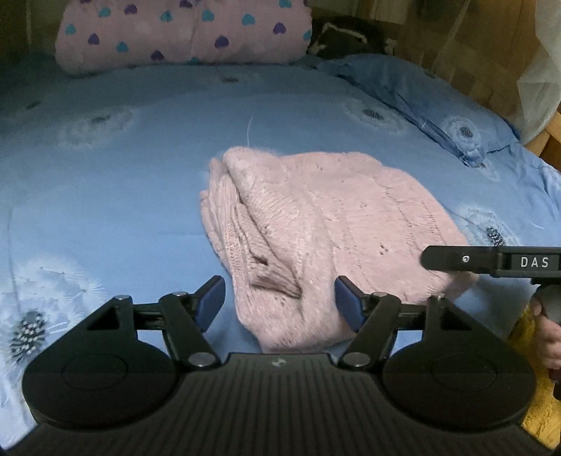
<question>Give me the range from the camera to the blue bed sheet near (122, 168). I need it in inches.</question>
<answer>11.9 in.</answer>
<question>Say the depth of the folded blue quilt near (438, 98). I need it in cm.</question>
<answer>59.5 cm.</answer>
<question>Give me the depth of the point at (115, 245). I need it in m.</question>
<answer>0.220 m.</answer>
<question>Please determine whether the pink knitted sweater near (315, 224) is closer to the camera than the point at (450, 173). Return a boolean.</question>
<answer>True</answer>
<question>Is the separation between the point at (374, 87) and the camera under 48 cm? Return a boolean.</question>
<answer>False</answer>
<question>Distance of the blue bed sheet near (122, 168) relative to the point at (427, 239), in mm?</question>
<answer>363 mm.</answer>
